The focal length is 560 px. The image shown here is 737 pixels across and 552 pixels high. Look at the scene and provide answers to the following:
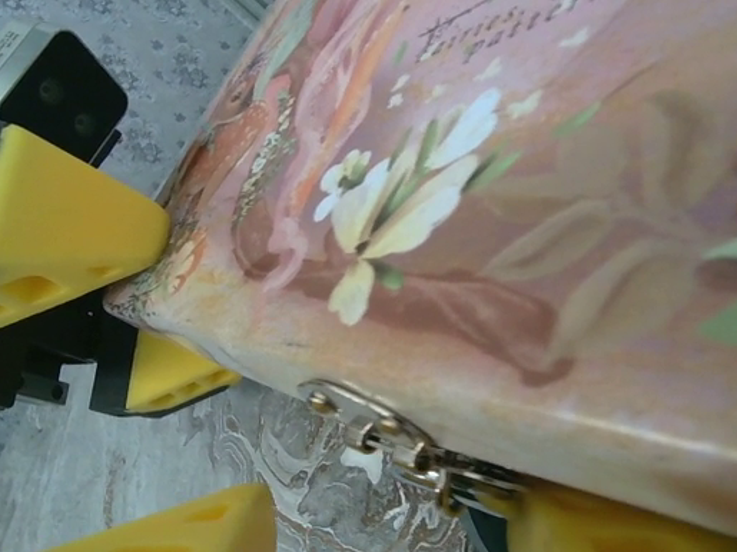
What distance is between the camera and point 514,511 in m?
0.08

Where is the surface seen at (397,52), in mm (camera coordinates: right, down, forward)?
(5, -36, 90)

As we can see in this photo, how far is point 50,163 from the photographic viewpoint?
0.414 ft

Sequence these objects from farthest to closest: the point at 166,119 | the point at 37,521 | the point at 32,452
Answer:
the point at 166,119
the point at 32,452
the point at 37,521

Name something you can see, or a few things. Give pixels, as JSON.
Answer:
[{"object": "padlock", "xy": [488, 531]}]

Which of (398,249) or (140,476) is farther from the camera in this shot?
(140,476)

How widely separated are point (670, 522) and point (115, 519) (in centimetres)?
29.8

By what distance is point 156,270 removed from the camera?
13.0cm

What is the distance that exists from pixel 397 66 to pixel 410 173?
27 millimetres

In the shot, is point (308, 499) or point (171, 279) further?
point (308, 499)

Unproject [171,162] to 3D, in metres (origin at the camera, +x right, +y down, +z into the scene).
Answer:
(-0.248, -0.143, 0.712)

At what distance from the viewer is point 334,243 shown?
0.08 metres

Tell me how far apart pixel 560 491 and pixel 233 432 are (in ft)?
0.62

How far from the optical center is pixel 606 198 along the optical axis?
0.145ft

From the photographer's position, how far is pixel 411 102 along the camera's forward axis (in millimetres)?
78

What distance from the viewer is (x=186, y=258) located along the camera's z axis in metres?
0.12

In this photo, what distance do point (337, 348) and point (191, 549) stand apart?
1.31 inches

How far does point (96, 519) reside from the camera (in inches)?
12.21
